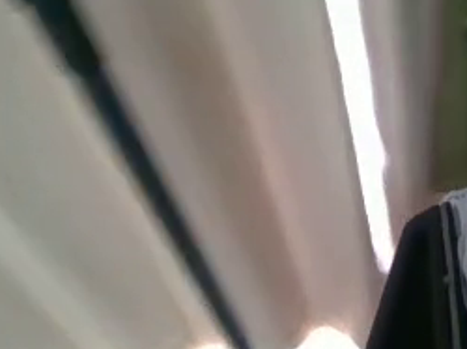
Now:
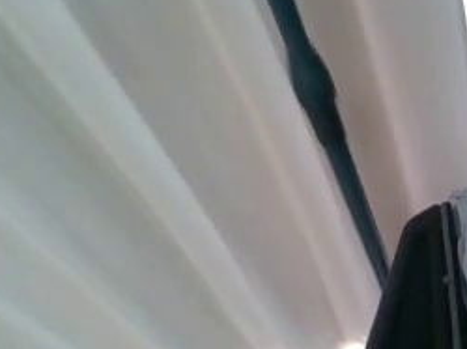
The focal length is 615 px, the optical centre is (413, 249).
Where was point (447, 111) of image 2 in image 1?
[298, 56]
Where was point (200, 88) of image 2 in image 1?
out of view
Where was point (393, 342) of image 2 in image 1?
on the gripper
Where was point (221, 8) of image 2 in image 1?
out of view
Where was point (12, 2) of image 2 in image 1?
out of view
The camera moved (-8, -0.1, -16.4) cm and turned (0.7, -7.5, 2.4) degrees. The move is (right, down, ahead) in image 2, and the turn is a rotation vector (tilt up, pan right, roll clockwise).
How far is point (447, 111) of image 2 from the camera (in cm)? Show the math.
In image 1: (298, 56)
Lens distortion: small
Corrected for the turn = (298, 56) rotated by (-0.7, 7.5, -2.4) degrees = (372, 71)
Disparity in x = 372 − 447 = -75 px
Pixels from centre = 372 − 413 = -41 px
Depth = (focal length × move right − pixels from centre × move ahead) ÷ disparity = (615 × (-8) − (-41) × (-16.4)) ÷ (-75) = (-4920 − 672.4) ÷ (-75) = -5592.4 ÷ (-75) = 74.6 cm
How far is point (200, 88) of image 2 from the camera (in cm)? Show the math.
In image 1: out of view, so can't triangulate
Depth by eye ≈ 71.1 cm
